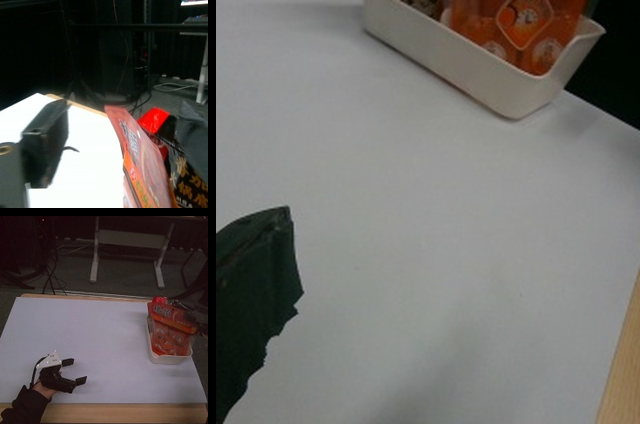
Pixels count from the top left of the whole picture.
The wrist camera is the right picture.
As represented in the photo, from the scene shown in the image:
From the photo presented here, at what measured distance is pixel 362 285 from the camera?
189mm

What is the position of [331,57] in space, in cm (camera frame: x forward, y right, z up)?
(35.7, -8.9, 14.3)

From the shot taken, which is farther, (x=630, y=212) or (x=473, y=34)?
(x=473, y=34)

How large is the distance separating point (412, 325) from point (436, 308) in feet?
0.054

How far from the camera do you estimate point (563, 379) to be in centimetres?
18.5

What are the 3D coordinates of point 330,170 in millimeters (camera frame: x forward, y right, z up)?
(244, -61, 26)

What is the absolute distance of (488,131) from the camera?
34.9cm

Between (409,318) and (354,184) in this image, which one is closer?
(409,318)

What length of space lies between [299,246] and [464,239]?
96 millimetres

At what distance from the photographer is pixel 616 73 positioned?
19.68 inches

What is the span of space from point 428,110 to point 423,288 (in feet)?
0.631

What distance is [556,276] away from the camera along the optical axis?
23.7 cm

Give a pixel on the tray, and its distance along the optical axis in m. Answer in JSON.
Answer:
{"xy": [490, 75], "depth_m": 0.355}

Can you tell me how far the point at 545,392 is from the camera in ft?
0.580

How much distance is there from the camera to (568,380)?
0.609 feet

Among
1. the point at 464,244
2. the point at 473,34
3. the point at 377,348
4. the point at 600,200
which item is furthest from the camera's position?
the point at 473,34

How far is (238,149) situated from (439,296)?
0.486ft

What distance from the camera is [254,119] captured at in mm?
257
